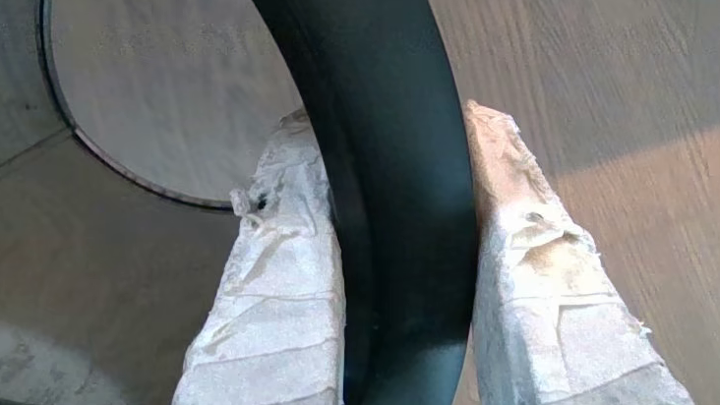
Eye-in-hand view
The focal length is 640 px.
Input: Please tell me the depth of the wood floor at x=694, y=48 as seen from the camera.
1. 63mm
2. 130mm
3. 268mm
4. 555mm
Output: 4. 555mm
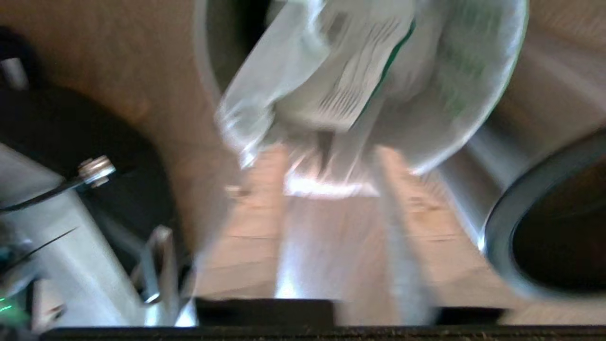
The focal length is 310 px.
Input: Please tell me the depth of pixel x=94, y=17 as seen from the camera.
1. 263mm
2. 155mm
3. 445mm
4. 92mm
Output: 3. 445mm
